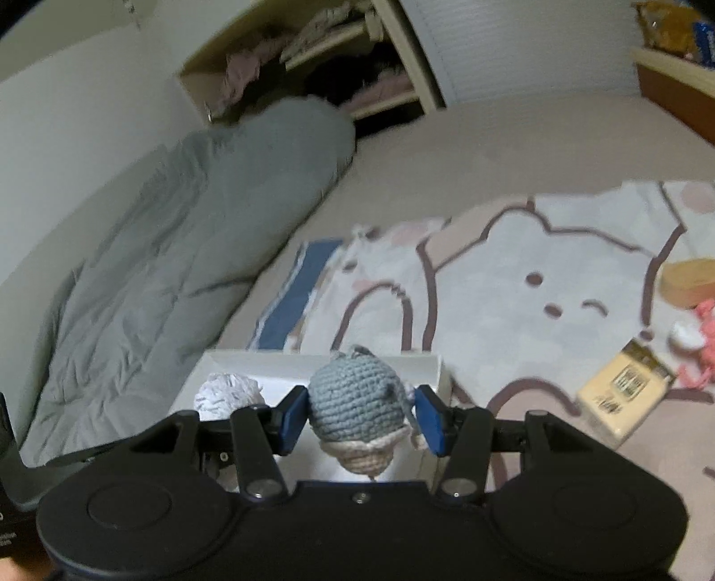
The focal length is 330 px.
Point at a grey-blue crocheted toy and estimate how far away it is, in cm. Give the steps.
Pixel: (355, 405)
Endpoints: (318, 443), (401, 381)
Span in the image = sqrt((401 - 318)**2 + (443 - 381)**2) = 104 px
Physical span ~ 4.2 cm
Distance = focal length * physical span / span in the image = 330 * 4.2 / 104 = 13.3 cm
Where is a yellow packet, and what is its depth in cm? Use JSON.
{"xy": [626, 393], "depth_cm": 17.8}
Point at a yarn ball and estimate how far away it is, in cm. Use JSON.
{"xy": [228, 393], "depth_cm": 20.0}
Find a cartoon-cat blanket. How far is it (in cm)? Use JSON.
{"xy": [514, 277], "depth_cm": 33.0}
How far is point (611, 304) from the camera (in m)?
0.252
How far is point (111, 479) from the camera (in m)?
0.046
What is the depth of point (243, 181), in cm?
73.7
